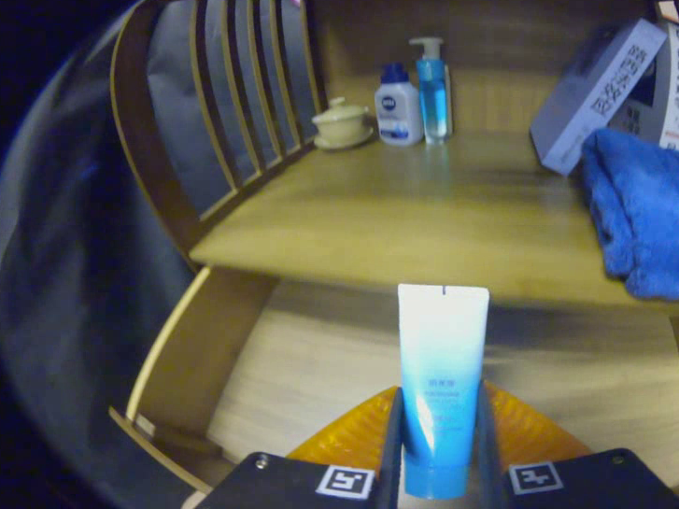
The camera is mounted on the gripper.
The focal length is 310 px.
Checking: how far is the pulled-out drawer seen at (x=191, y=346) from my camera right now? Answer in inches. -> Roughly 10.9 in.
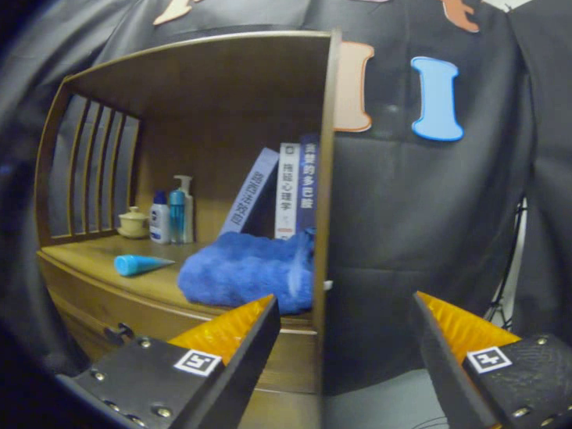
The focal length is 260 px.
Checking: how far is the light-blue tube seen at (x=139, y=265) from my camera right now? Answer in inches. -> Roughly 13.9 in.
